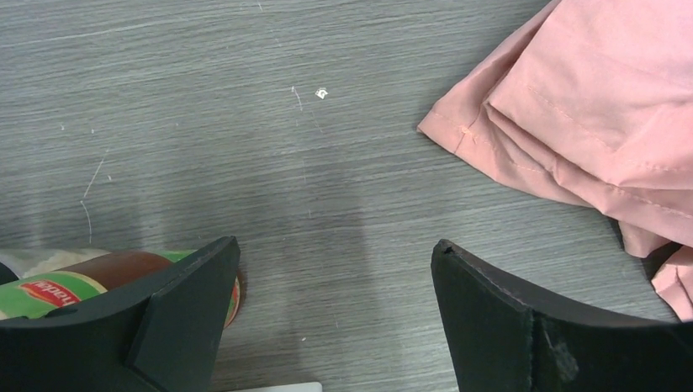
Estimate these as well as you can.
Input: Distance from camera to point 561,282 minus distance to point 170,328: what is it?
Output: 15 cm.
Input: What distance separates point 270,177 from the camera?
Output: 24 cm.
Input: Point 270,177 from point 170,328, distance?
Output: 16 cm.
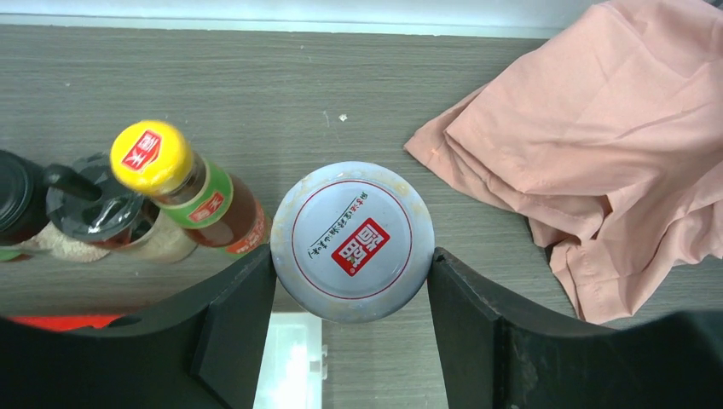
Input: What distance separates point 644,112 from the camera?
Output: 32 cm.
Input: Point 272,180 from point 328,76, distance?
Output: 13 cm.
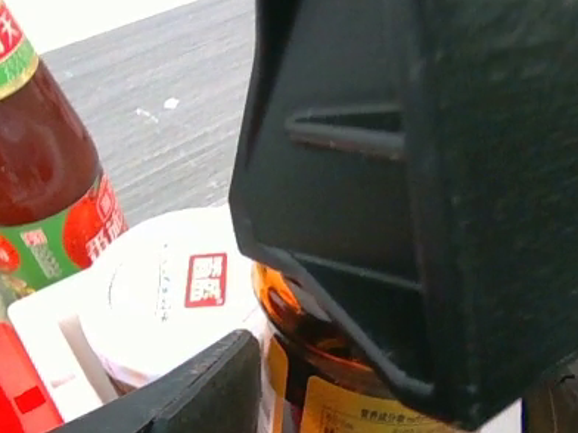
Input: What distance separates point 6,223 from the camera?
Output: 23 cm.
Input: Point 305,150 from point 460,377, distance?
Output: 5 cm.
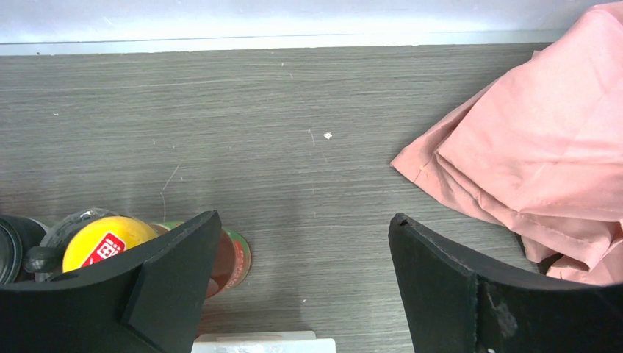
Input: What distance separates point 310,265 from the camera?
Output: 30 cm.
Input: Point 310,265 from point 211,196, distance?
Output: 12 cm.
